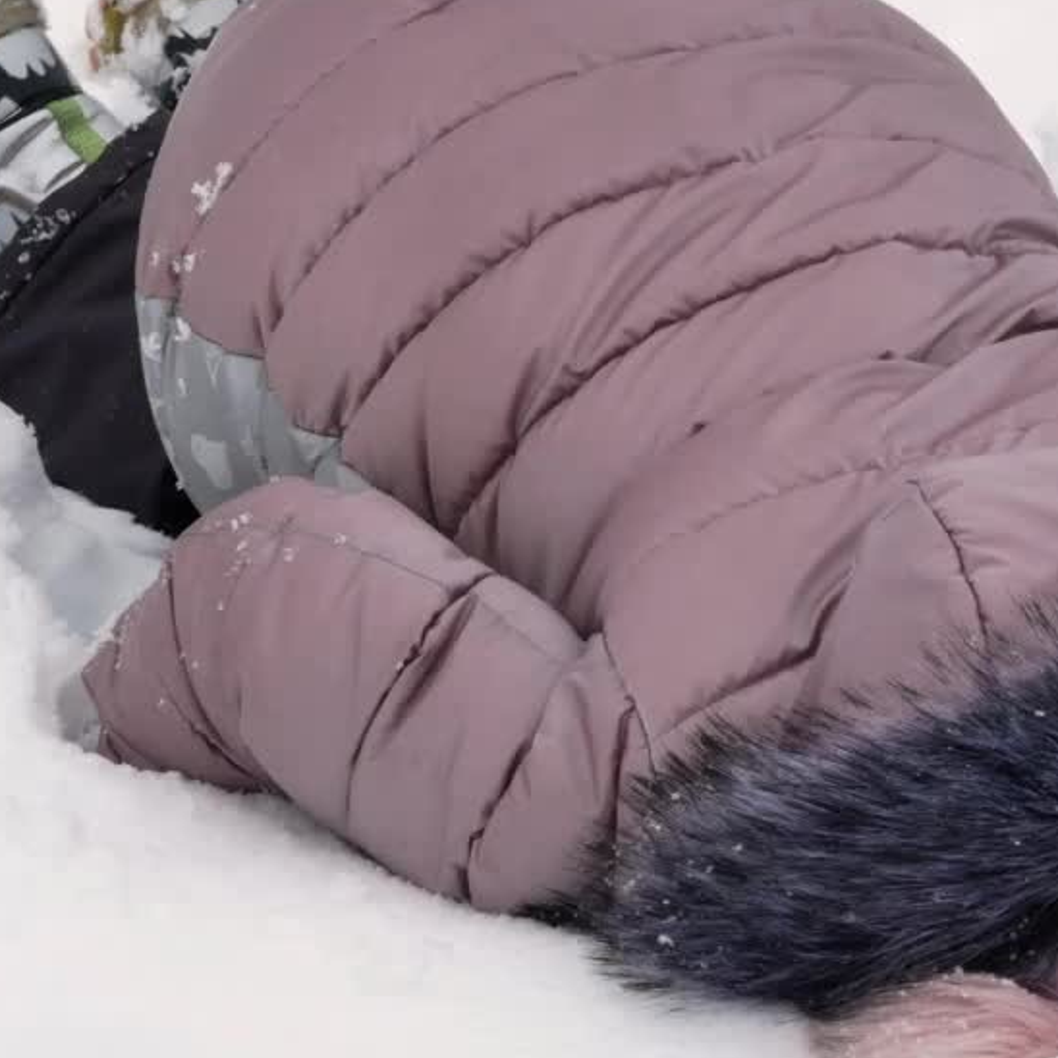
[INFO] the snow pants leg vs the child lying in snow closest: The child lying in snow.
[INFO] lens-to-jacket sleeve at (375, 690) distance: 997 millimetres.
